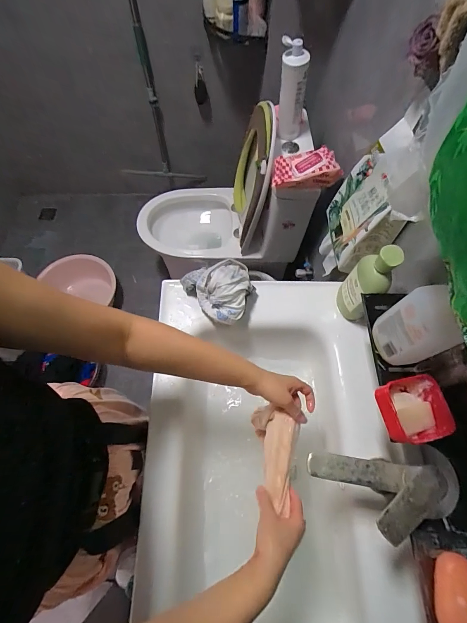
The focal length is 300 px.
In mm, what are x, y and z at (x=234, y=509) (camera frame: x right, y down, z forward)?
(2, 403, 611)

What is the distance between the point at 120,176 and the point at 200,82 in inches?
24.92

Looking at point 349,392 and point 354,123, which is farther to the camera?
point 354,123

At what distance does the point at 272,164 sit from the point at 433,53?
0.464 m

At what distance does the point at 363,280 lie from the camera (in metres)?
0.586

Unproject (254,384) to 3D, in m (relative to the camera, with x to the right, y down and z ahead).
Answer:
(0.034, 0.118, 0.487)

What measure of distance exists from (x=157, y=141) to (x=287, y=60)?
913mm

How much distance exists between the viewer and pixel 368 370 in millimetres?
665

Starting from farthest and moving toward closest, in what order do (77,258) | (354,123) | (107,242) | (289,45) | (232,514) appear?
(107,242) > (77,258) > (354,123) > (289,45) > (232,514)

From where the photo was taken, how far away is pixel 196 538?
58.2cm

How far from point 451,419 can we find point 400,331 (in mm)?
142

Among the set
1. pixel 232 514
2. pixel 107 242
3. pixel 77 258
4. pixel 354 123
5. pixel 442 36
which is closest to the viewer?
pixel 442 36

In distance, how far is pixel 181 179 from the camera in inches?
67.53

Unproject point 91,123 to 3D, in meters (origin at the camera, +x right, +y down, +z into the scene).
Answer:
(-0.686, -0.908, 1.448)

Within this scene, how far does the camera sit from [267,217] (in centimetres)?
102.4

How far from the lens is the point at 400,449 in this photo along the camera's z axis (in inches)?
24.02

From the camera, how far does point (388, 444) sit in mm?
620

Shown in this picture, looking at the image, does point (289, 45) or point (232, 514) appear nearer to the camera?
point (232, 514)

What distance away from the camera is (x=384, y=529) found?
374mm

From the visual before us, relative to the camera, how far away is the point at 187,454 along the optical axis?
0.658m

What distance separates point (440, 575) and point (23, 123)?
6.922 feet

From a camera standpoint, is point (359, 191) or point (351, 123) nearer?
point (359, 191)

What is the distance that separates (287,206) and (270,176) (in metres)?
0.110
